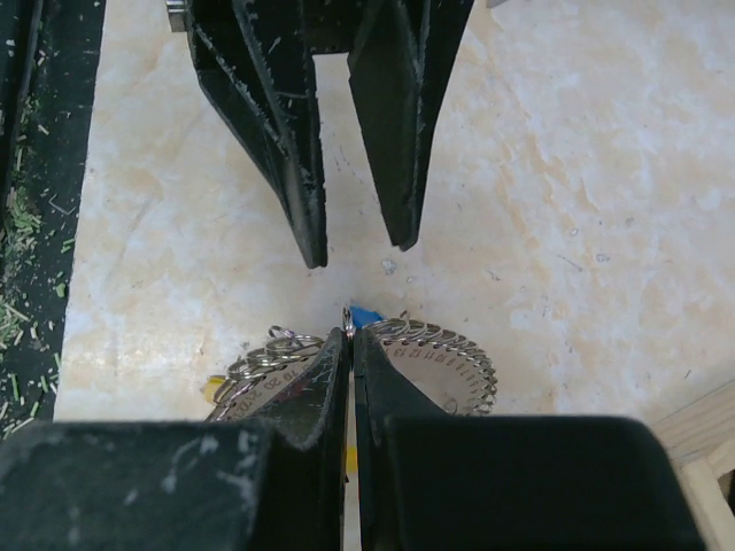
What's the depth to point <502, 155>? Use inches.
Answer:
It's about 11.6 inches away.
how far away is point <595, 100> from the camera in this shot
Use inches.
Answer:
Around 12.8 inches.
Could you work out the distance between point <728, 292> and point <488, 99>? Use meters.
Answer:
Approximately 0.213 meters.
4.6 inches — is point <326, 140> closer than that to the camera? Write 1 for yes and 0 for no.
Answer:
0
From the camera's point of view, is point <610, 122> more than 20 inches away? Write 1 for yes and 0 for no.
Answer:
0
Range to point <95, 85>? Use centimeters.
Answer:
Looks like 24.7 centimeters.
